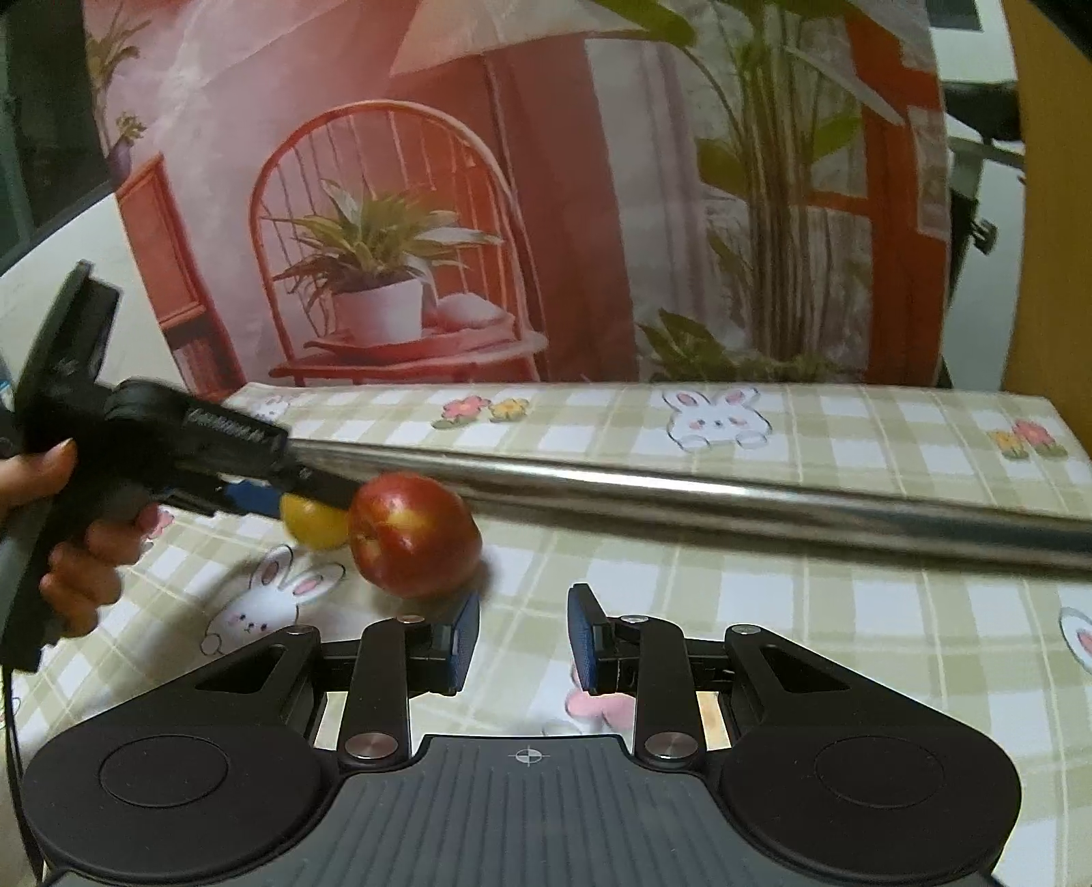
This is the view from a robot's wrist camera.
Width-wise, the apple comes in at 6.5 cm.
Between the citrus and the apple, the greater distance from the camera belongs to the citrus.
